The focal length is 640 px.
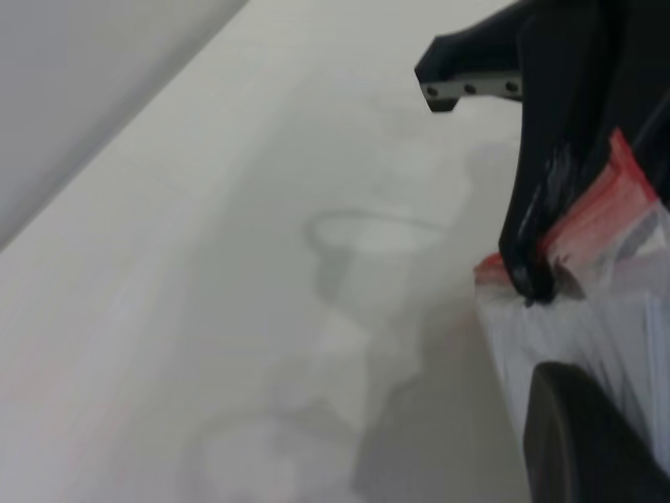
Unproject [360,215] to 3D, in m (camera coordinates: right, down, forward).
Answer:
(0.011, -0.026, 0.380)

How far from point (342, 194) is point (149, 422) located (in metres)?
0.18

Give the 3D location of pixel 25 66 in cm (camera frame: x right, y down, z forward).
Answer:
(-18.2, -11.1, 37.2)

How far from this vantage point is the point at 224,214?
37.0 cm

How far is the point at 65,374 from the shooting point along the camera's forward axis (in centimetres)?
28.8

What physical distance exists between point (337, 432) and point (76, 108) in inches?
10.62

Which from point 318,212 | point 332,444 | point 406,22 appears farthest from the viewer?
point 406,22

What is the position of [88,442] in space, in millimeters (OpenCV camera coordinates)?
(-105, 76, 268)

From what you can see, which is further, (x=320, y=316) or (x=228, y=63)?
(x=228, y=63)

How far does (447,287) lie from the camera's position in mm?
348

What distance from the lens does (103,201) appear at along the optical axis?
0.37 m

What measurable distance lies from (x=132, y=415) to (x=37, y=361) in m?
0.05

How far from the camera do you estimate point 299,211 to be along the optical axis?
377 mm

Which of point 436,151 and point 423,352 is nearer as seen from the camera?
point 423,352

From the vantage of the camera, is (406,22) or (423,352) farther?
(406,22)

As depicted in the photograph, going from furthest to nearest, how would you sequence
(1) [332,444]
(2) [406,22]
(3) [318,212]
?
1. (2) [406,22]
2. (3) [318,212]
3. (1) [332,444]

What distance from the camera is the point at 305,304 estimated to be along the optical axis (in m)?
0.33

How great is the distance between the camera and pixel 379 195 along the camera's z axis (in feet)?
1.29

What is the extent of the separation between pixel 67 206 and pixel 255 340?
139 mm

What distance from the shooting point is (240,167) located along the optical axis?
15.76 inches

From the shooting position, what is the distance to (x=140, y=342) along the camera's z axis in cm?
30.6

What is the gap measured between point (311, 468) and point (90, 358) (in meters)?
0.11
